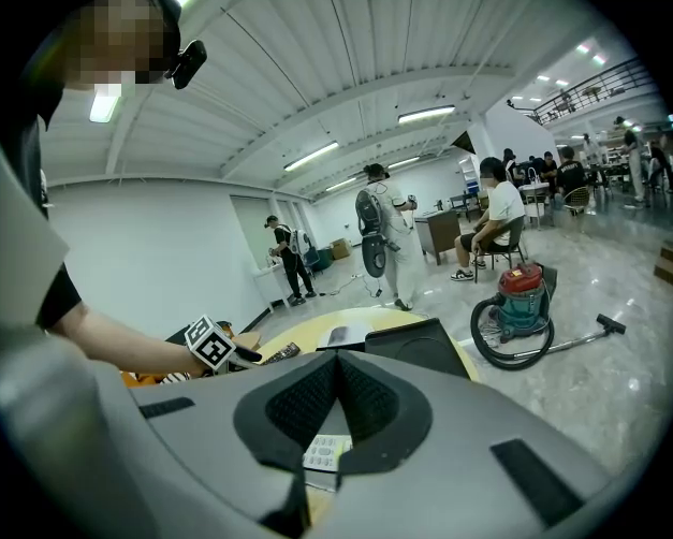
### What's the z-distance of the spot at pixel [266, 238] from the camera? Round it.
About 3.6 metres from the camera.

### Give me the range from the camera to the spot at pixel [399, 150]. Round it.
Roughly 4.2 metres from the viewpoint.

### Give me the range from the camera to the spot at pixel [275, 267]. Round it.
About 2.8 metres from the camera.

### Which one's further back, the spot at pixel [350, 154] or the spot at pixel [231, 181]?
The spot at pixel [350, 154] is more distant.

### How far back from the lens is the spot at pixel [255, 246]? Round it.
Approximately 3.2 metres.

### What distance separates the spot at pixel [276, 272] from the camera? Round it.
The camera is 2.8 metres from the spot at pixel [276, 272].

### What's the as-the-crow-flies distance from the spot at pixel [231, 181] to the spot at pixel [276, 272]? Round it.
Somewhere around 2.0 metres.

